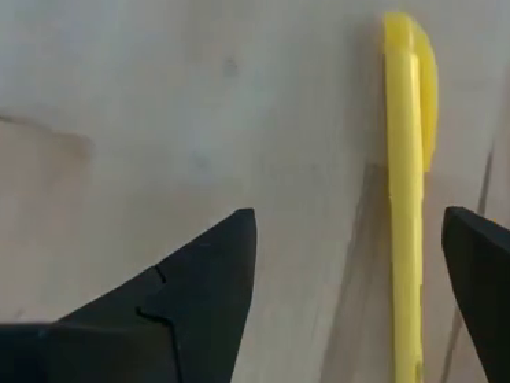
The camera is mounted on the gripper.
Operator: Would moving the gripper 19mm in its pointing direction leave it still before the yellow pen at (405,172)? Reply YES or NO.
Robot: YES.
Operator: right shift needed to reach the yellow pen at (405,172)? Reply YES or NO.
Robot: YES.
